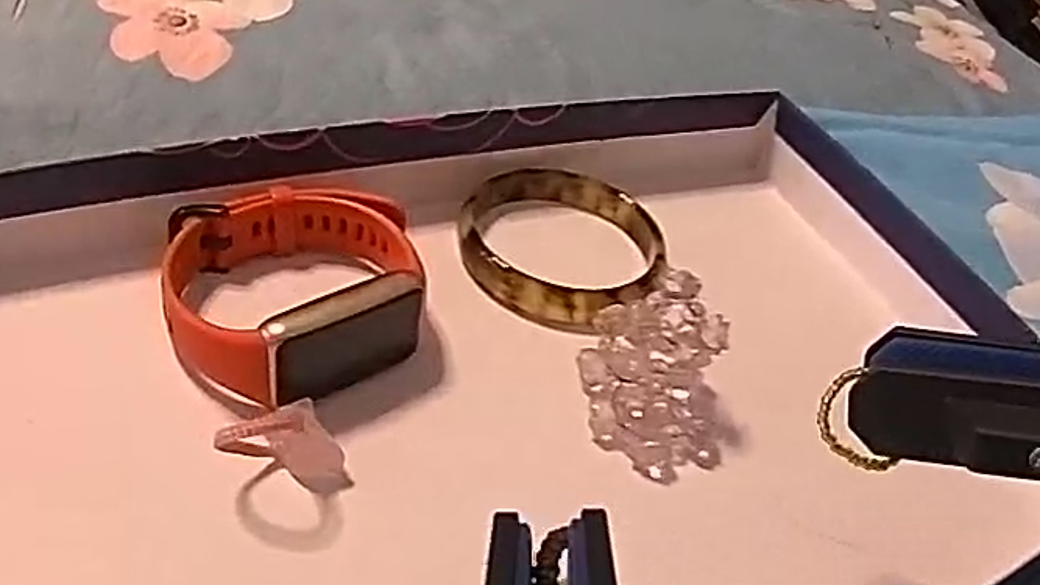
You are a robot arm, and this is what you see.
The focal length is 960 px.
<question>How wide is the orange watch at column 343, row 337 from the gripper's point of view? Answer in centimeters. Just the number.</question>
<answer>6.2</answer>
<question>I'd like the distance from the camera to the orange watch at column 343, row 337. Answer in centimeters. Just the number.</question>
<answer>21.5</answer>
